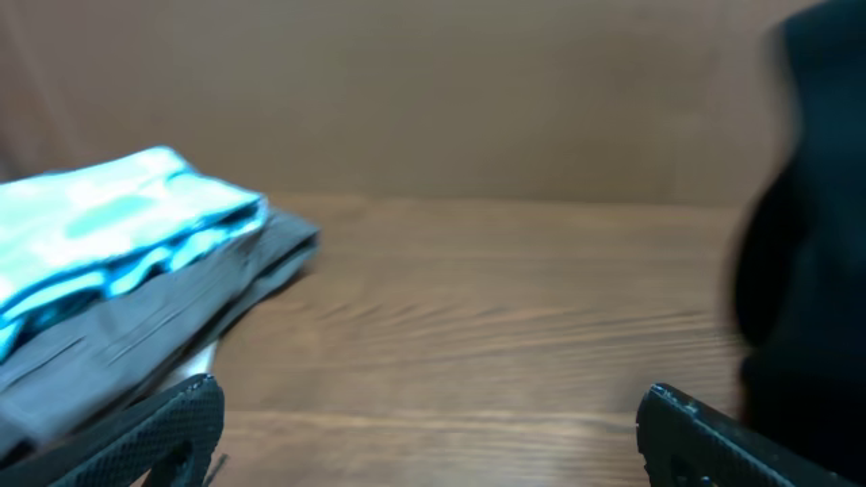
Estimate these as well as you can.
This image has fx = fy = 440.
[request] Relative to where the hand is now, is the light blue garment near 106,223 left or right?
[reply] Left
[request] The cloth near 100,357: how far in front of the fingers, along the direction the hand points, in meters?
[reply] 0.124 meters
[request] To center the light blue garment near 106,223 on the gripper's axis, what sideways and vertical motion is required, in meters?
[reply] 0.237 meters left / 0.052 meters down
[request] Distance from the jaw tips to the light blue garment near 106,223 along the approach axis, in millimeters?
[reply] 217 millimeters
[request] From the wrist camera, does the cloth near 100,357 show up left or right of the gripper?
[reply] Left
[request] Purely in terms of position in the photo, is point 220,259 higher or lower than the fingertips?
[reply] Higher
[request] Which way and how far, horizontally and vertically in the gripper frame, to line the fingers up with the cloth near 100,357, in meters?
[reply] 0.191 meters left / 0.095 meters down
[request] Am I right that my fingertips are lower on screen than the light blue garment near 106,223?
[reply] Yes
